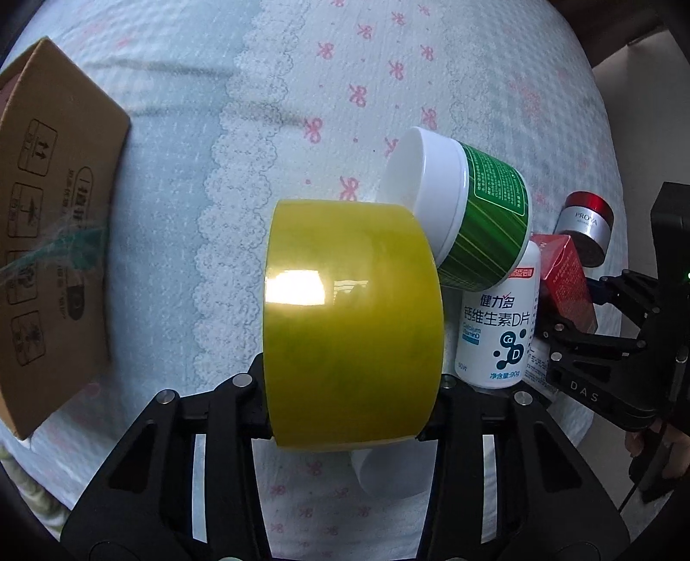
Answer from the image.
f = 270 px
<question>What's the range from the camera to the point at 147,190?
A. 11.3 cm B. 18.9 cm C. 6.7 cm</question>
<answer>A</answer>
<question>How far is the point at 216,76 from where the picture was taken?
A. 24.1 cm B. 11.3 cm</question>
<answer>B</answer>
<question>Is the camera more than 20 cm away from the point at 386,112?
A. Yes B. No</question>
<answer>B</answer>
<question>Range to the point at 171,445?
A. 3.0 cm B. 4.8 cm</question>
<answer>B</answer>
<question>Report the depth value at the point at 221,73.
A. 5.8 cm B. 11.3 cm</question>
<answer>B</answer>
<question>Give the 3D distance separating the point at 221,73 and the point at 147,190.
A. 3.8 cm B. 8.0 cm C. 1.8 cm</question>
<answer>B</answer>
